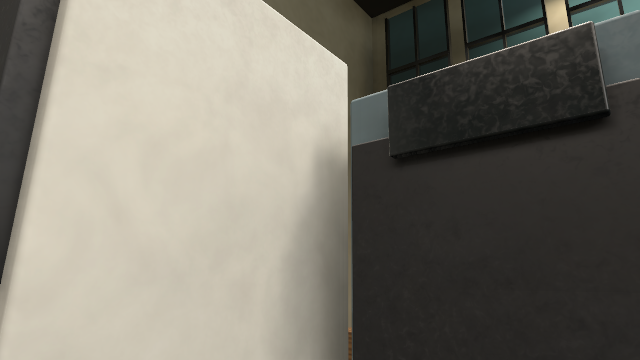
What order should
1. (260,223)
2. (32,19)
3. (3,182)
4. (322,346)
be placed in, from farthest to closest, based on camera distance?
(322,346) > (260,223) > (32,19) > (3,182)

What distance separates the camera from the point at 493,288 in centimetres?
125.8

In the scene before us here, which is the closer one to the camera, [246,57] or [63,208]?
[63,208]

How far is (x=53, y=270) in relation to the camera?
1.004 m

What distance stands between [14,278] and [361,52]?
286.17 inches

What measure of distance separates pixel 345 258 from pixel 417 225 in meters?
0.632

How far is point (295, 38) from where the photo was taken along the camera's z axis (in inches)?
76.58

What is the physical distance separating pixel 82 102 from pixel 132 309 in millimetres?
596

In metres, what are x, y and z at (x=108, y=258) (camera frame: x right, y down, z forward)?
(-0.583, 0.216, 1.112)

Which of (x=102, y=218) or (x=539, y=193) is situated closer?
(x=102, y=218)

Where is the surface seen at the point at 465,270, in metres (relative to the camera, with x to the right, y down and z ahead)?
(0.477, 0.297, 1.322)

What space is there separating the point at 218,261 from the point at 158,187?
33.1cm

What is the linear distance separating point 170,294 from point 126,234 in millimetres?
232

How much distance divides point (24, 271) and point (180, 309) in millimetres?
444

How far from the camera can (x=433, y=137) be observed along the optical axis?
4.757 feet

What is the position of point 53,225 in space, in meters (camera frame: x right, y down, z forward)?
(-0.673, 0.115, 1.018)

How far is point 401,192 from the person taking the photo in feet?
5.011

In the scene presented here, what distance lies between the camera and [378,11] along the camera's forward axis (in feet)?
25.945

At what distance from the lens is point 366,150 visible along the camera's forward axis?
1669mm

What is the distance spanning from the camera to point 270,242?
161.1 cm

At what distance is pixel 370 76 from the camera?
7.703 metres

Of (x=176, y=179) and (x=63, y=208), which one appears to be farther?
(x=176, y=179)

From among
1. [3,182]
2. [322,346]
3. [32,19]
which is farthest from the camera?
[322,346]
